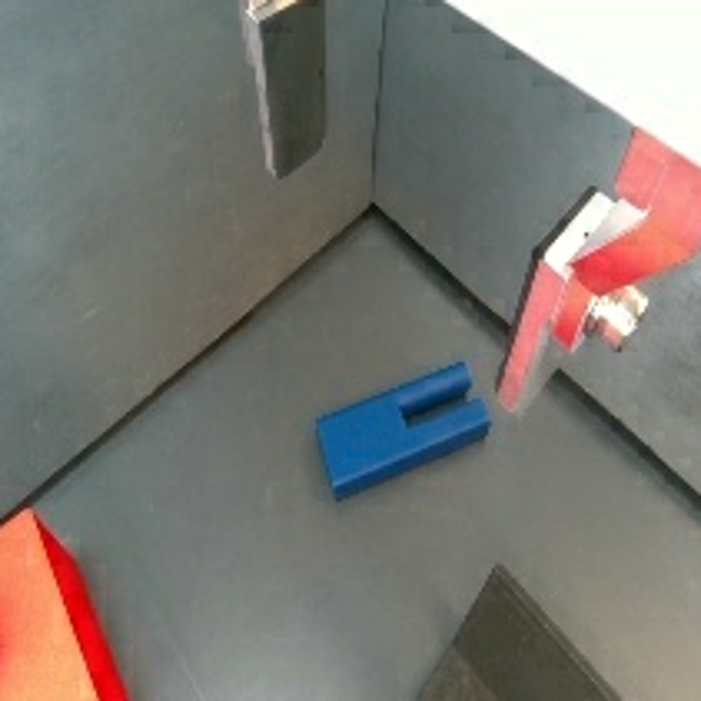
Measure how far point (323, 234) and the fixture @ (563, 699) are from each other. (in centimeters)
26.8cm

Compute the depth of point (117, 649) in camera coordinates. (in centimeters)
26.6cm

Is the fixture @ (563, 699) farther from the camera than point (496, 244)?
Nope

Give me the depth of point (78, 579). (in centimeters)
27.1cm

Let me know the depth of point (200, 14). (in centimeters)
33.7cm

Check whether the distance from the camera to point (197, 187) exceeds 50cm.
Nope

